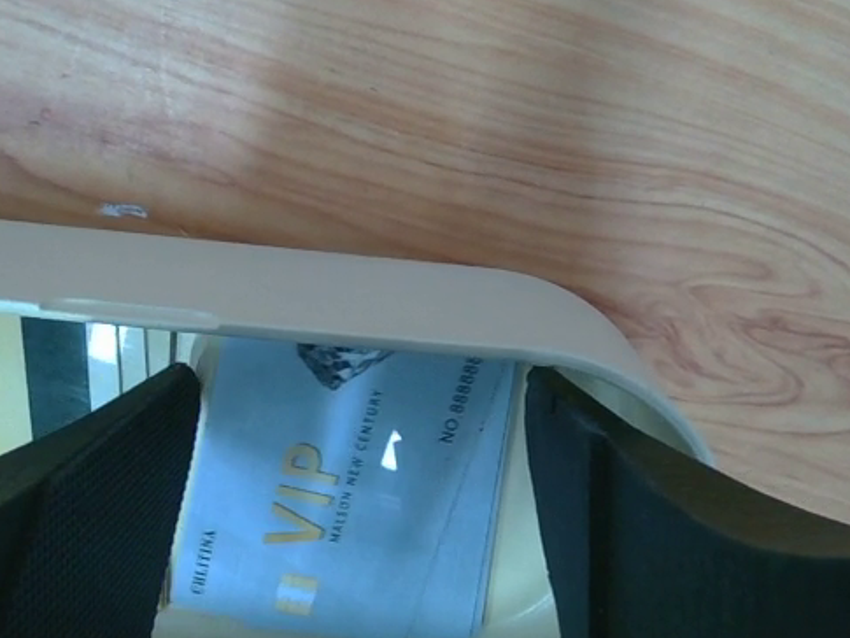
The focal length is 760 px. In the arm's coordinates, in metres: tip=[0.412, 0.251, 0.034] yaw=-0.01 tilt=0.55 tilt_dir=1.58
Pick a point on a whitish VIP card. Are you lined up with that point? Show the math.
Whitish VIP card: pixel (333, 547)
Going straight down, the gripper lands at: (361, 380)
Gap right in the picture ≈ -0.006 m
Gap up in the picture ≈ -0.039 m
Picture right, in the arm's axes = (cos(yaw), sin(yaw)) = (cos(-0.01), sin(-0.01)) = (1.000, -0.010)
Picture up, in the arm's axes = (-sin(yaw), cos(yaw)) = (0.010, 1.000)
Move = gap right × picture right + gap up × picture up = -0.006 × (1.000, -0.010) + (-0.039) × (0.010, 1.000) = (-0.006, -0.039) m
Target = tip + move = (0.412, 0.251) + (-0.006, -0.039) = (0.406, 0.212) m
Length of the move = √((-0.006)² + (-0.039)²) = 0.039 m
Lined up (within 0.02 m)? 0.039 ≥ 0.02, so no
